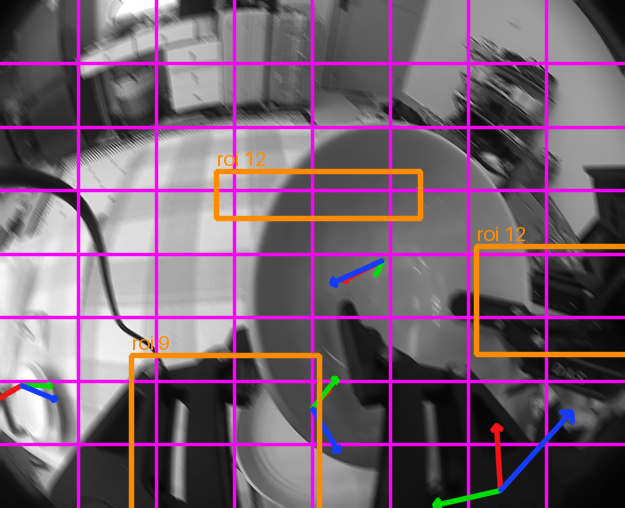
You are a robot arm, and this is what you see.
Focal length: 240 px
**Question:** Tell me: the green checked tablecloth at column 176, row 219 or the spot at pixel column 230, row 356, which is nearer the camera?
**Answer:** The spot at pixel column 230, row 356.

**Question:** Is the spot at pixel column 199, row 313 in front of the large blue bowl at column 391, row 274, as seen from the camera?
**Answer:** No.

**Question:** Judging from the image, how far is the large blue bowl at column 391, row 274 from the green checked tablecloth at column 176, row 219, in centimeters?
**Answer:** Approx. 40.2 centimeters.

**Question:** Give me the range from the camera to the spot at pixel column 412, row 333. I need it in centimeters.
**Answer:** Approx. 17.0 centimeters.

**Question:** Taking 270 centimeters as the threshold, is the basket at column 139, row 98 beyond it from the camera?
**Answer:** No.

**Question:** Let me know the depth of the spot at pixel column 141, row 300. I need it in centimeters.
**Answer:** Approx. 31.5 centimeters.

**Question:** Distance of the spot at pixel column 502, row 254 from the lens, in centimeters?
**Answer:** Approx. 14.4 centimeters.

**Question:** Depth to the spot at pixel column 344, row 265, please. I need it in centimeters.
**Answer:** Approx. 16.8 centimeters.

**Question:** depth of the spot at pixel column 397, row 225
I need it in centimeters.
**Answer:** Approx. 18.0 centimeters.

